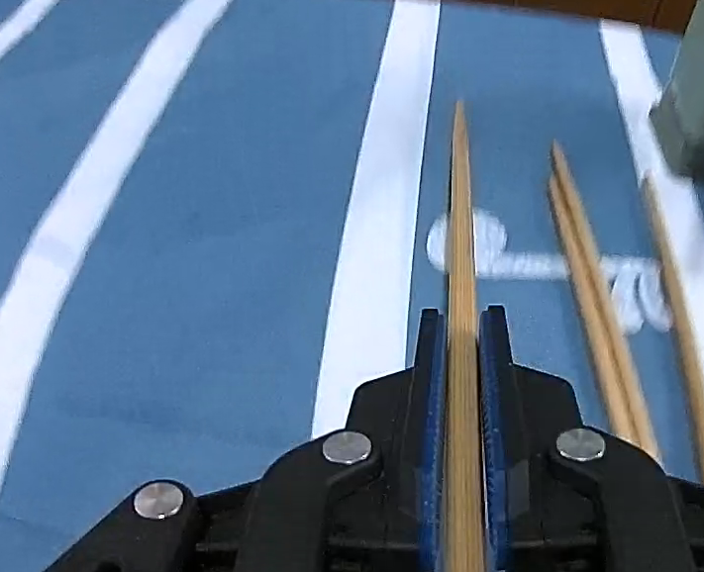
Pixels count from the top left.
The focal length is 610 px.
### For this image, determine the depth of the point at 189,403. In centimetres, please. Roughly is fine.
20

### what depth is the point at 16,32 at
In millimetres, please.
336

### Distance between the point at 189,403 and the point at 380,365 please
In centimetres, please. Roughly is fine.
7

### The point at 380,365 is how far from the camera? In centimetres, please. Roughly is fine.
21

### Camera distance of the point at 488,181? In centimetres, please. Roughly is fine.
26

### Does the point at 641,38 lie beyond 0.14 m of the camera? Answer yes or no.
Yes.

